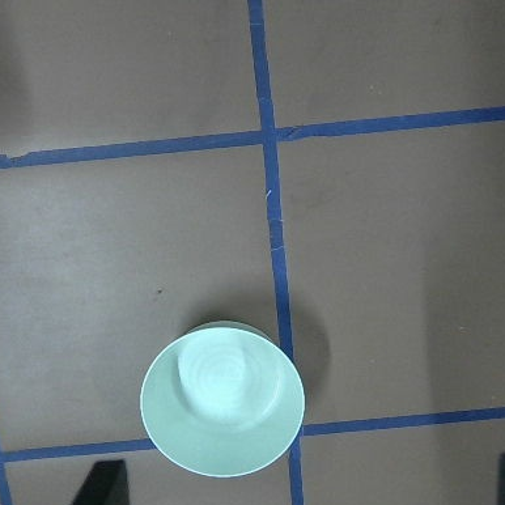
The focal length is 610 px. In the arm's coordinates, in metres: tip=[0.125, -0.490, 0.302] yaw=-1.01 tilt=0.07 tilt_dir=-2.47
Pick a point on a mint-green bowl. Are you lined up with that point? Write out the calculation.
Mint-green bowl: pixel (223, 398)
Going straight down, the gripper lands at: (278, 256)
Error right in the image ≈ -0.045 m
Error up in the image ≈ -0.116 m
Image right, in the arm's axes = (cos(yaw), sin(yaw)) = (cos(-1.01), sin(-1.01)) = (0.532, -0.847)
Image up, in the arm's axes = (-sin(yaw), cos(yaw)) = (0.847, 0.532)
Move = error right * image right + error up * image up = -0.045 * (0.532, -0.847) + (-0.116) * (0.847, 0.532) = (-0.122, -0.024) m
Goal = tip + move = (0.125, -0.490) + (-0.122, -0.024) = (0.003, -0.514) m
Distance to move = sqrt((-0.122)^2 + (-0.024)^2) = 0.124 m
Lined up (within 0.02 m)? 0.124 >= 0.02, so no
